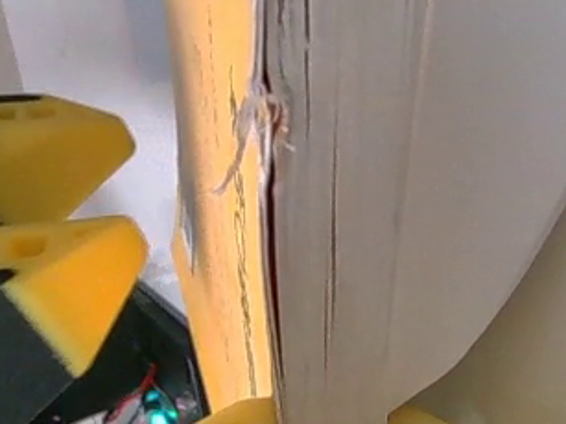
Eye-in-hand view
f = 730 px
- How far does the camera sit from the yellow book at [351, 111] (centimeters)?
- About 7.0 centimeters.
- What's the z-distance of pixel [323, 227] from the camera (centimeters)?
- Around 7.2 centimeters.
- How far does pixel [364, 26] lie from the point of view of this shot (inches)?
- It's roughly 2.7 inches from the lens.
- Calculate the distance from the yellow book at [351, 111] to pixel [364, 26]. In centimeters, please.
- About 0.8 centimeters, straight-line.
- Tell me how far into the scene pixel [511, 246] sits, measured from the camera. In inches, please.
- Maybe 3.7 inches.
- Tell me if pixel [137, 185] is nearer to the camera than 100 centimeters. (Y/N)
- Y
